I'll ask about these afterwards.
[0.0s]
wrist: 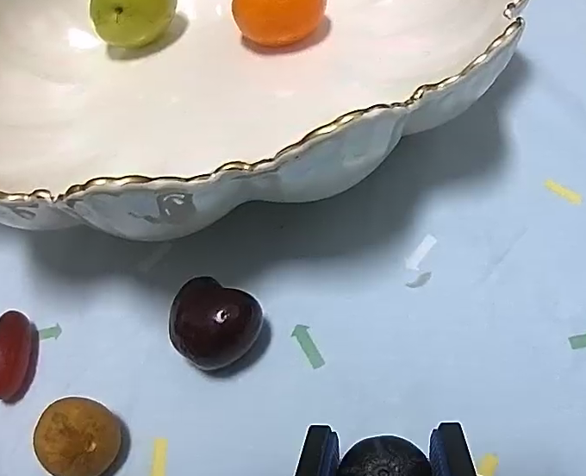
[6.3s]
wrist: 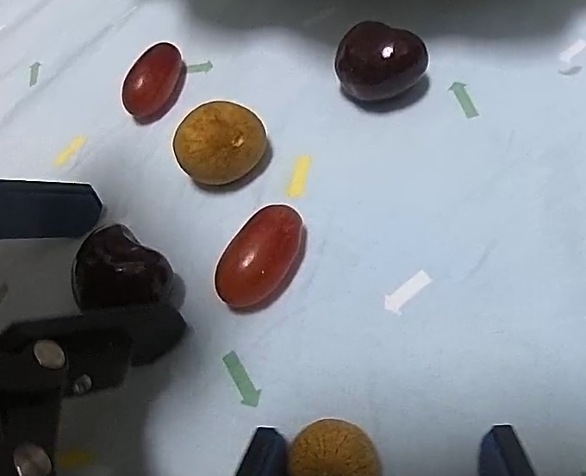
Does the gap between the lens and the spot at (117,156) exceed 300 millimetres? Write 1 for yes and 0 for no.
0
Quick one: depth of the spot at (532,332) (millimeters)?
127
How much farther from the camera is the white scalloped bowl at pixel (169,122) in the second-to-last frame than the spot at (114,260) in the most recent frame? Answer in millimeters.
94
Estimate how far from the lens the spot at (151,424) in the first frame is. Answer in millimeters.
158
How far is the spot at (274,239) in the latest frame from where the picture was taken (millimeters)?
143
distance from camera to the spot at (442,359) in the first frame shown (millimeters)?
155
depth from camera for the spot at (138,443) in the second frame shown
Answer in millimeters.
136
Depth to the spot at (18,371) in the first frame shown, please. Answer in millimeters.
170
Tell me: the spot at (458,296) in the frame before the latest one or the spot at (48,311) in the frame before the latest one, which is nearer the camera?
spot at (458,296) in the frame before the latest one
